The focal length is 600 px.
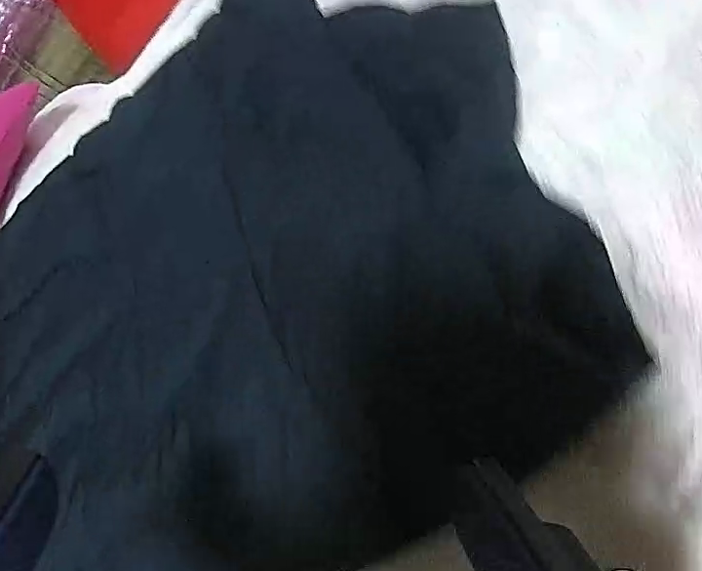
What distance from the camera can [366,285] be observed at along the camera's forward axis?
0.617 feet

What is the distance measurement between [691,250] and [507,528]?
11.1cm

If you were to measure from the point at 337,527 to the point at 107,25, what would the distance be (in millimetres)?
723

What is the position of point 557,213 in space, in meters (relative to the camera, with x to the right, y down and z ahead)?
(0.061, -0.021, 0.168)

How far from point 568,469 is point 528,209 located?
0.07 metres

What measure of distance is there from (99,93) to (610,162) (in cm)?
63.1

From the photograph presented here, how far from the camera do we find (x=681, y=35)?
18.0cm

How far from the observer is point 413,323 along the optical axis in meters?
0.18

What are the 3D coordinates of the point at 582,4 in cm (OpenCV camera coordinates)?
(10.1, -11.5, 21.6)

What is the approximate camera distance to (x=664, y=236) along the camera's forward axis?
0.537ft

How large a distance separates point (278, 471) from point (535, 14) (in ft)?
0.69

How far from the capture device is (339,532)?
0.584 feet

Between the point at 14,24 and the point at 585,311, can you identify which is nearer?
the point at 585,311

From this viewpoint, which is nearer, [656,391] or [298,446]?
[656,391]

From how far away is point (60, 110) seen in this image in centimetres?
63.1

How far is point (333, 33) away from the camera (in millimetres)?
249

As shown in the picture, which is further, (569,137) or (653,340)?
(569,137)

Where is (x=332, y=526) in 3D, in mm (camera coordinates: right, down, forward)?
(-4, 76, 179)

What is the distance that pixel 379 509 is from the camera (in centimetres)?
17.5

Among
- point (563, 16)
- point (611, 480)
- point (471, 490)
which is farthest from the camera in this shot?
point (563, 16)

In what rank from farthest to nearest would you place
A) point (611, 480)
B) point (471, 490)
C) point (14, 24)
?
point (14, 24)
point (611, 480)
point (471, 490)

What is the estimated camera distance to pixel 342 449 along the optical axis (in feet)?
0.59

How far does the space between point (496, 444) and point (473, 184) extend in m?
0.08
